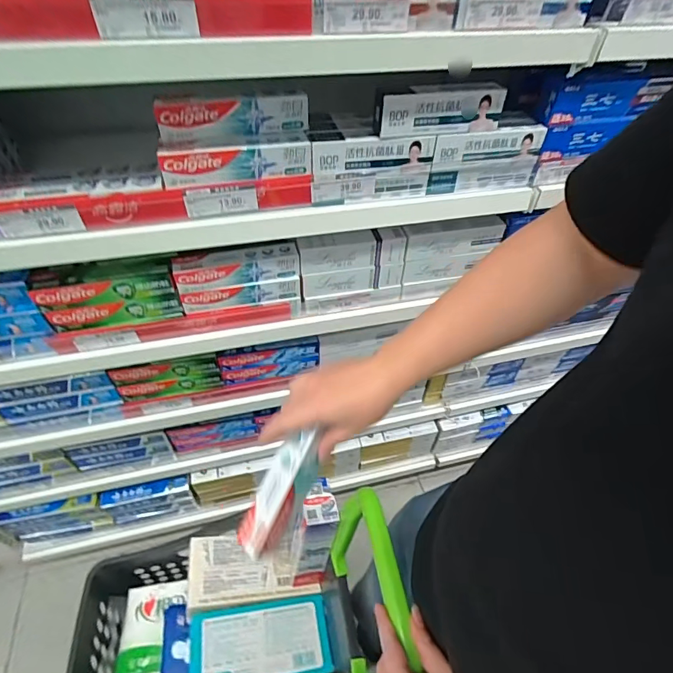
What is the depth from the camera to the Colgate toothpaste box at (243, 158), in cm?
59.8
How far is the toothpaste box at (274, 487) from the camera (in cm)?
50.1
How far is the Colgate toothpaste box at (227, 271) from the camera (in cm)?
71.4
